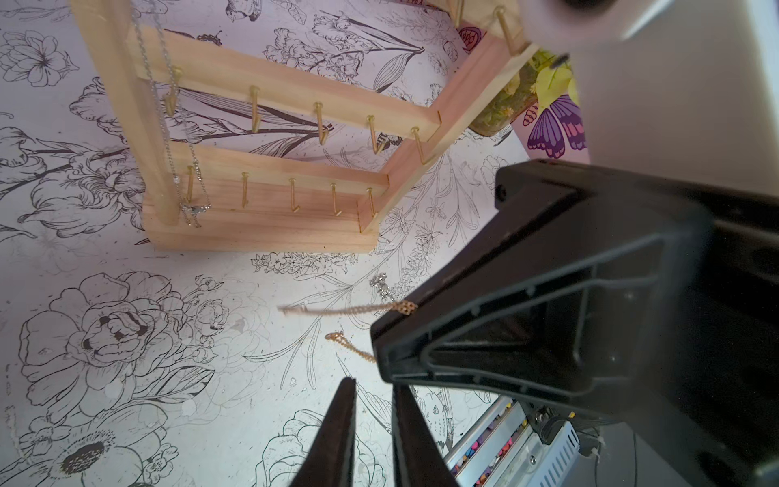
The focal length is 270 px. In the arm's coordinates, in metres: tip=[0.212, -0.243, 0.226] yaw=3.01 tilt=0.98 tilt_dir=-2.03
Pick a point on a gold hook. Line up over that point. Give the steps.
Gold hook: at (252, 88)
Going straight down, the gripper lands at: (282, 382)
Offset right in the picture ≈ -0.064 m
Offset up in the picture ≈ 0.152 m
Picture right, in the arm's axes = (cos(yaw), sin(yaw)) = (cos(3.01), sin(3.01)) = (-0.991, 0.131)
Picture up, in the arm's axes = (-sin(yaw), cos(yaw)) = (-0.131, -0.991)
Move = offset right · picture right + offset up · picture up = -0.064 · (-0.991, 0.131) + 0.152 · (-0.131, -0.991) = (0.044, -0.159) m
Goal = tip + move = (0.212, -0.243) + (0.044, -0.159) = (0.256, -0.402) m
Length of the move = √(0.044² + (-0.159)²) = 0.165 m
Already lined up (within 0.02 m)? 0.165 ≥ 0.02, so no
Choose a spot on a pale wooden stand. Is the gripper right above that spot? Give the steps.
Pale wooden stand: at (263, 225)
Going straight down, the gripper lands at: (282, 382)
Offset right in the picture ≈ -0.042 m
Offset up in the picture ≈ 0.146 m
Picture right, in the arm's axes = (cos(yaw), sin(yaw)) = (cos(3.01), sin(3.01)) = (-0.991, 0.131)
Picture up, in the arm's axes = (-sin(yaw), cos(yaw)) = (-0.131, -0.991)
Move = offset right · picture right + offset up · picture up = -0.042 · (-0.991, 0.131) + 0.146 · (-0.131, -0.991) = (0.022, -0.150) m
Goal = tip + move = (0.212, -0.243) + (0.022, -0.150) = (0.234, -0.393) m
Length of the move = √(0.022² + (-0.150)²) = 0.152 m
Lined up (within 0.02 m)? 0.152 ≥ 0.02, so no
